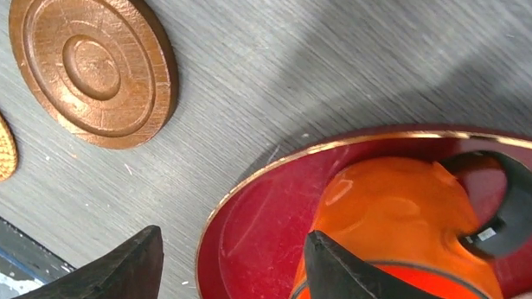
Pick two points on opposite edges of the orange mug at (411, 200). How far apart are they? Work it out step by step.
Real size ≈ 8.5 cm
Endpoints: (340, 171), (520, 245)
Apparent size = √((520 − 340)² + (245 − 171)²) = 195 px
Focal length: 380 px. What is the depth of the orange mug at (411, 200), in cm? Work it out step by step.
Depth = focal length × real size / apparent size = 380 × 8.5 / 195 = 16.6 cm
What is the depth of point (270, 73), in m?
0.200
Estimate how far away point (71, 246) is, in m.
0.371
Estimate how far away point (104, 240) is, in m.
0.346
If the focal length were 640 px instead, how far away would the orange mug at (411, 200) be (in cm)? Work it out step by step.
Depth = focal length × real size / apparent size = 640 × 8.5 / 195 = 27.9 cm
